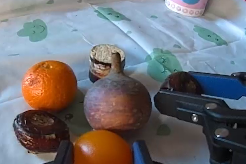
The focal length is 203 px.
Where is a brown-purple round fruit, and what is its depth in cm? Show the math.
Position in the image: (117, 105)
Edge pixels: (94, 83), (150, 117)
Apparent span = √((150 − 94)² + (117 − 83)²) = 66 px
Actual span ≈ 4.5 cm
Distance from the camera = focal length × actual span / apparent span = 203 × 4.5 / 66 = 13.8 cm
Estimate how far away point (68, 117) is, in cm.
16.5
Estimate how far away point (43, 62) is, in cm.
16.2
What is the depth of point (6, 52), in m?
0.225
